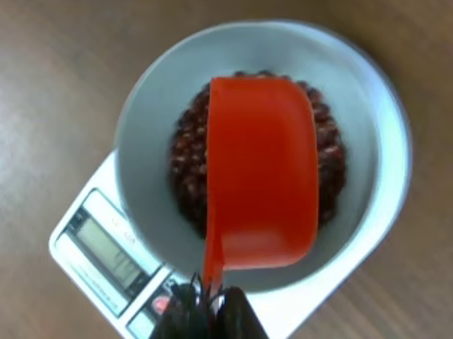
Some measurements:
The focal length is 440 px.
the scoop physical width (m)	0.03
the scoop overall length (m)	0.06
3D dist the bowl seen at <249, 47> to the scoop seen at <261, 147> (m)	0.10
measured depth of the bowl (m)	0.21
